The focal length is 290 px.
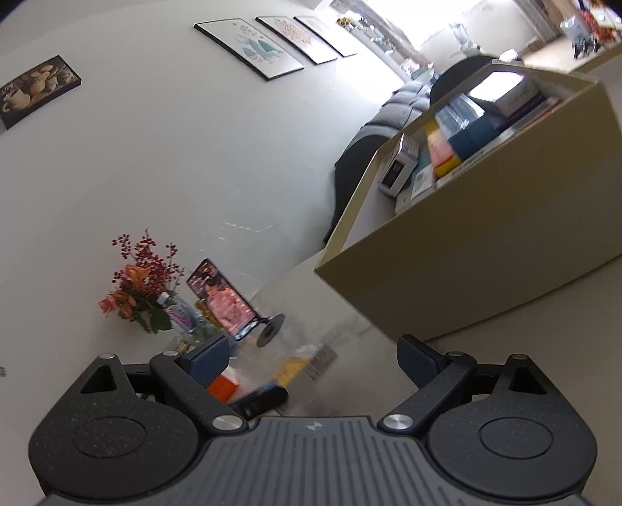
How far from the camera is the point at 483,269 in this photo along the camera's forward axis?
0.180 meters

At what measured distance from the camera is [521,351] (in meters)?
0.155

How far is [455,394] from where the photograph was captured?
70 mm

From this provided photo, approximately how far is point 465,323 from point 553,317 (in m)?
0.080

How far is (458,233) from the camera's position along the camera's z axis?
0.171 meters

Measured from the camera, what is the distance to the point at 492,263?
0.174 m

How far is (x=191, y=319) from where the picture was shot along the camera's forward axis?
66.9 cm

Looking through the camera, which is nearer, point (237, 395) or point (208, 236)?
point (237, 395)

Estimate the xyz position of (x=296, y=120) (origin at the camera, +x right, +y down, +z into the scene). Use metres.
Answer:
(-0.099, -0.810, 1.453)

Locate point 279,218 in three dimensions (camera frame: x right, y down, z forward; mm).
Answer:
(-141, -202, 1167)

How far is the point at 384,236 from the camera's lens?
0.193m

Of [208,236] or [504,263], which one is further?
[208,236]

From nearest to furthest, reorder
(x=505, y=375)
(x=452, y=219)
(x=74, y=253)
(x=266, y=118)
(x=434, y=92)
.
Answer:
(x=505, y=375) < (x=452, y=219) < (x=74, y=253) < (x=434, y=92) < (x=266, y=118)

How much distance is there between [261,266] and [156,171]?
0.533 meters

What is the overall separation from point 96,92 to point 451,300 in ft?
4.664

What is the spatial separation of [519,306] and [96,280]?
3.120ft

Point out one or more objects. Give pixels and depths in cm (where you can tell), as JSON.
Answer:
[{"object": "water bottle", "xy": [177, 311]}, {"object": "phone", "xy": [222, 300], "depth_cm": 55.6}, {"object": "carton", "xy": [311, 362]}, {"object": "cardboard box", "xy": [486, 253], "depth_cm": 17.1}]

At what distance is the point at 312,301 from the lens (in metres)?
0.532
